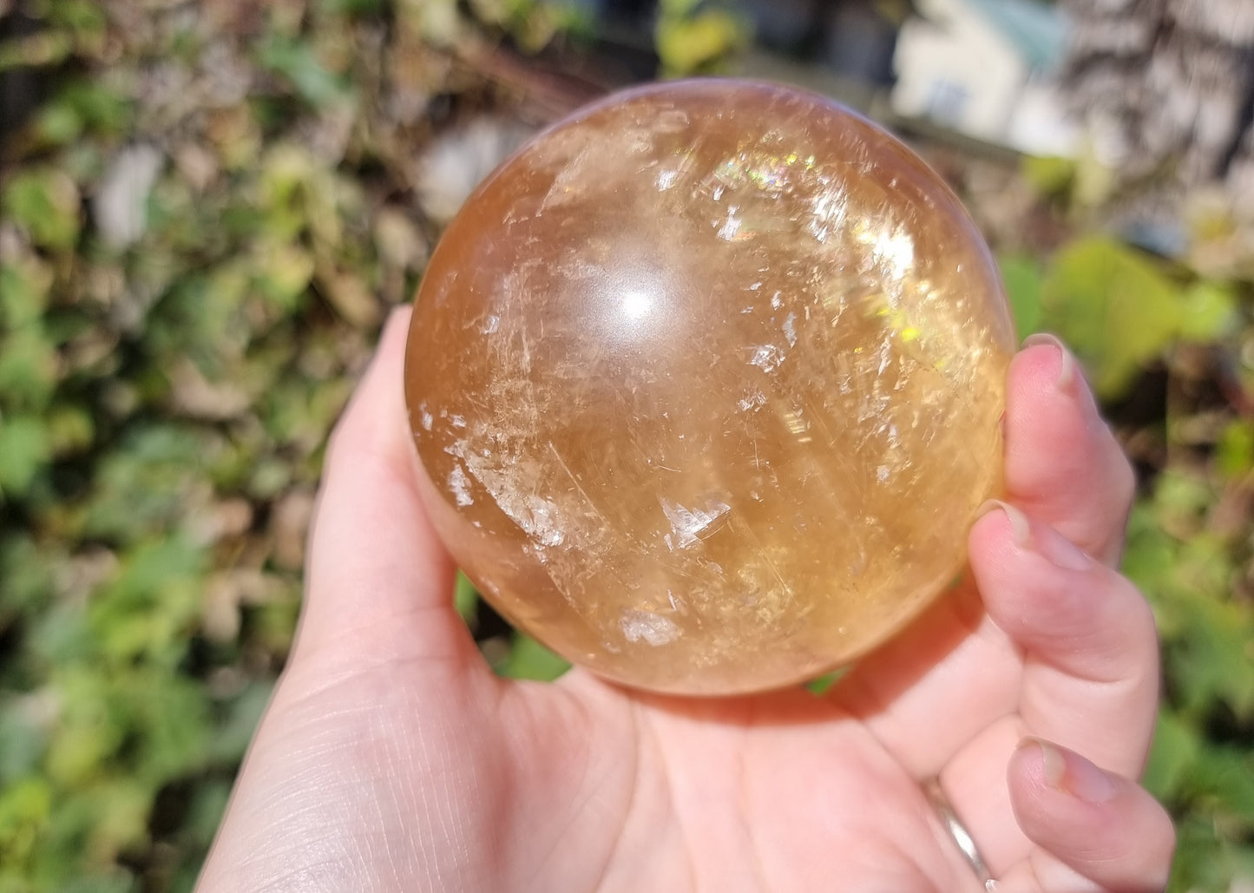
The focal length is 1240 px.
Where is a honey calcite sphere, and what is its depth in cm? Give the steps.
Position in the image: (712, 386)
Edges: (626, 682), (797, 90)
Size in pixels = √((797 - 626)² + (682 - 90)²) = 616 px
Actual size ≈ 7.4 cm
Distance from the camera = focal length · actual size / size in pixels = 1240 · 7.4 / 616 = 14.9 cm
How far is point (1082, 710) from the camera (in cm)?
17.4
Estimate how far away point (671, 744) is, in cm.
18.8
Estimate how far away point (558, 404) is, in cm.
14.7
